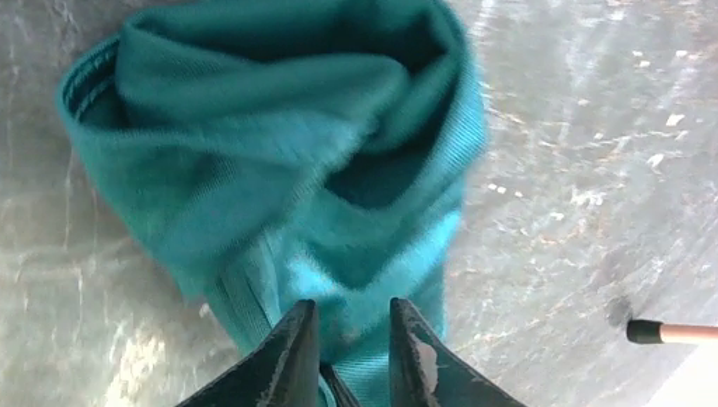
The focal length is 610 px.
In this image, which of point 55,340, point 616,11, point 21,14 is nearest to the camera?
point 21,14

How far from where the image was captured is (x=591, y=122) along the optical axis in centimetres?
24.6

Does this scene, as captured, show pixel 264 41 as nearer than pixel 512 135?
Yes

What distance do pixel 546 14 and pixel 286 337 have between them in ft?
0.432

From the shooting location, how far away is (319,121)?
12.1cm

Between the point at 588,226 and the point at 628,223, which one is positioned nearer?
the point at 588,226

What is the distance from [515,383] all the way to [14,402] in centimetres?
32.1

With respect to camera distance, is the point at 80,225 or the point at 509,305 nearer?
the point at 80,225

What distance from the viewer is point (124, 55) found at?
116 mm

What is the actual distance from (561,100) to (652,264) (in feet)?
0.827

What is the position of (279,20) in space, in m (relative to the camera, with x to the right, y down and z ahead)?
(-0.016, -0.037, 0.124)

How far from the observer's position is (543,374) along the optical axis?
1.390 feet

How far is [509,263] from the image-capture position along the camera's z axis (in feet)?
0.913

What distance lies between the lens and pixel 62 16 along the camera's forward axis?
0.107 meters

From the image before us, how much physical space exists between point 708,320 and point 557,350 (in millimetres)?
416

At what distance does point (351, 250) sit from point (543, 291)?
0.671 feet

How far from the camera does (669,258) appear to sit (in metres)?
0.441

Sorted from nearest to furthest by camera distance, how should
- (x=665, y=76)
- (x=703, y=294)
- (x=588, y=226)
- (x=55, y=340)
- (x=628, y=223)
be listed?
1. (x=55, y=340)
2. (x=665, y=76)
3. (x=588, y=226)
4. (x=628, y=223)
5. (x=703, y=294)

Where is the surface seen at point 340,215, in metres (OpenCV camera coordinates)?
(-0.004, 0.003, 0.142)

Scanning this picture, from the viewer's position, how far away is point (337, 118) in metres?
0.121

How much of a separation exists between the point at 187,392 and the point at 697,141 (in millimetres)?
291

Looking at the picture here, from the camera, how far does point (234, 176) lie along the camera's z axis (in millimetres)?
130

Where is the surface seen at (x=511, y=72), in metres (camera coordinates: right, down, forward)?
(0.048, -0.041, 0.195)
